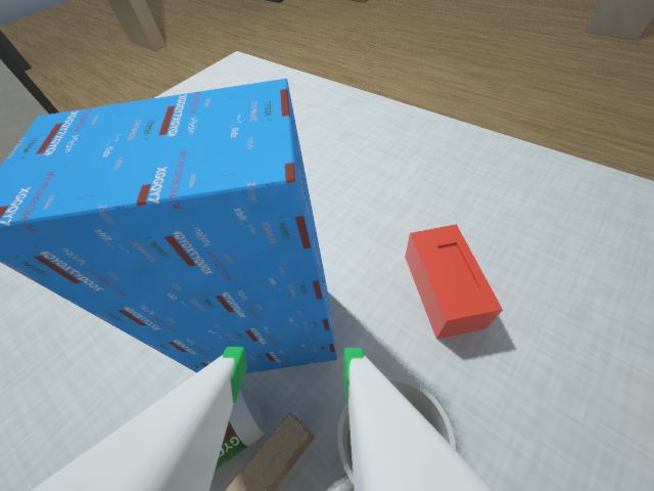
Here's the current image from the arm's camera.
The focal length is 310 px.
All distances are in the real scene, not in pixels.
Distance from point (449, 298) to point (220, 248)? 208 mm
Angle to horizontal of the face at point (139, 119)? 0°
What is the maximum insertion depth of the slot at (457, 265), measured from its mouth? 3 mm
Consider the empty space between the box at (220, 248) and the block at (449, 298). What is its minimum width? 92 mm
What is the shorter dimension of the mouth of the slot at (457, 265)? 20 mm
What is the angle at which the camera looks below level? 54°
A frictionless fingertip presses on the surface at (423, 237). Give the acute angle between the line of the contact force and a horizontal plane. 90°
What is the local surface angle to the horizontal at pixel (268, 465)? 0°
